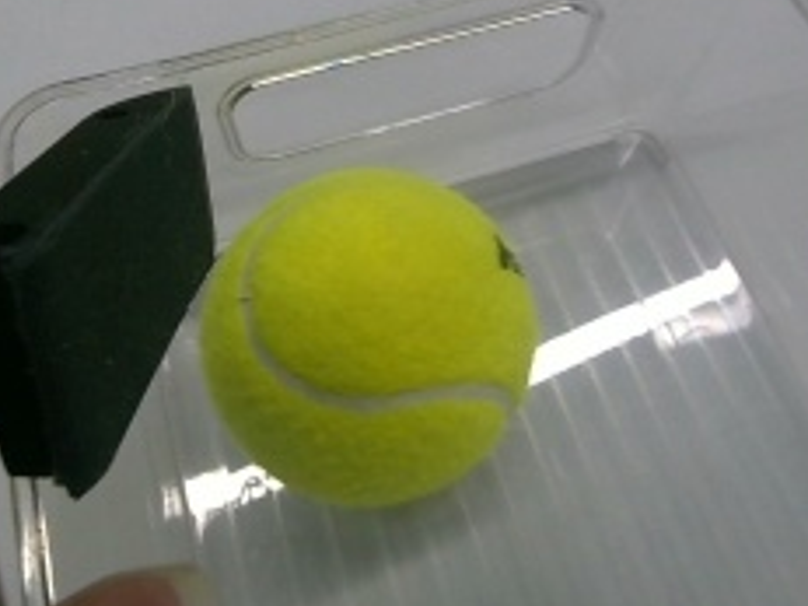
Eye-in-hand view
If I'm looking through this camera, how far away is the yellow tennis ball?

The yellow tennis ball sits about 12.7 cm away.

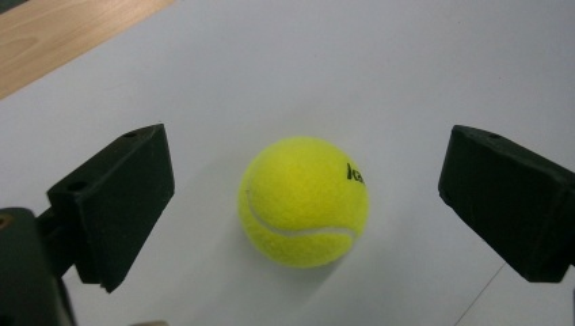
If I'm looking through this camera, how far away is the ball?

The ball sits about 12.3 cm away.

